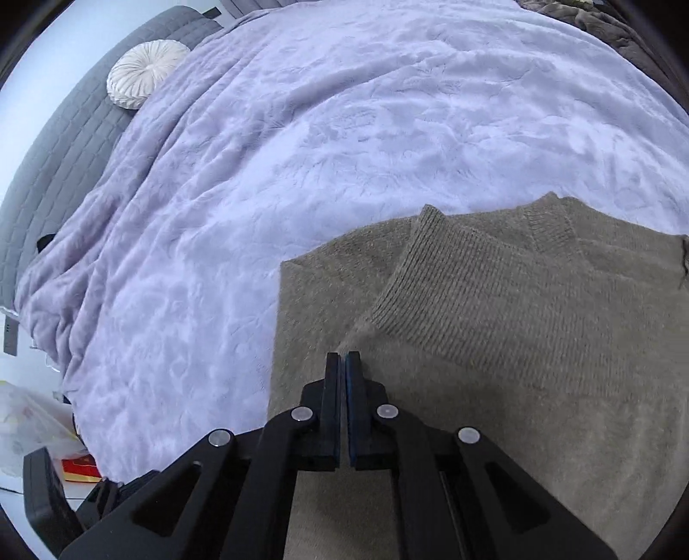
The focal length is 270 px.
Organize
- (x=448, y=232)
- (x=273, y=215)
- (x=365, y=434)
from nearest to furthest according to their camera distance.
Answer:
(x=365, y=434), (x=448, y=232), (x=273, y=215)

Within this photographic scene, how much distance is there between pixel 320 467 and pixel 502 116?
0.230 m

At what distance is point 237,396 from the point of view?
16.3 centimetres

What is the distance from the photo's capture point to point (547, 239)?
104 mm

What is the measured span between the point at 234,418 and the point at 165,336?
12.6cm

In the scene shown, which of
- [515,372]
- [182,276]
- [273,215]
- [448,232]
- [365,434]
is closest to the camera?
[365,434]

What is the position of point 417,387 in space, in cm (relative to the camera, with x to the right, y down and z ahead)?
(3.7, 4.3, 11.1)

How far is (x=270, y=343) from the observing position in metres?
0.164

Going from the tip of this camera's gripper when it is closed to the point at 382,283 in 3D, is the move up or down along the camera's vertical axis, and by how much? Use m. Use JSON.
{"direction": "up", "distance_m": 0.041}

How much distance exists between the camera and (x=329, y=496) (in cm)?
10.8

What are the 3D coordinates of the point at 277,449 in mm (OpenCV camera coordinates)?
(-16, 43, 62)

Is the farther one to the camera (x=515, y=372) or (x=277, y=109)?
(x=277, y=109)

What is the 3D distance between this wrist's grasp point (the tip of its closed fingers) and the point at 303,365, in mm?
21

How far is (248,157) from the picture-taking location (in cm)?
26.8

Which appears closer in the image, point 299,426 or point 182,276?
point 299,426

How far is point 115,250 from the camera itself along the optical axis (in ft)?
1.098

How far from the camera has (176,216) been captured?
0.260 meters

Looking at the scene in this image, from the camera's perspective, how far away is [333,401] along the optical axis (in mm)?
87

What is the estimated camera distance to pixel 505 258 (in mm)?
111

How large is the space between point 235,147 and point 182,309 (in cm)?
20.2

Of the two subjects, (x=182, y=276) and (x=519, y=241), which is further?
(x=182, y=276)

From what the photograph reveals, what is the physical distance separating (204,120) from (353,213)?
0.400m

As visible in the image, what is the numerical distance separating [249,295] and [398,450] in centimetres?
15.1

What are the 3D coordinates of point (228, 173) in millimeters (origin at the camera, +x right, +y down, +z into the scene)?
(-129, -141, 271)

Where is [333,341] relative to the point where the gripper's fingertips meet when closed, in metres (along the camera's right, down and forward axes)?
(-0.003, -0.011, 0.005)

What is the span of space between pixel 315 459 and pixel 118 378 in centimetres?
35.1

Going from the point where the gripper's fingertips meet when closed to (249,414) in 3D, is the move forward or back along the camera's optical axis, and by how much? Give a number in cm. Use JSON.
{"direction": "forward", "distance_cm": 2.5}
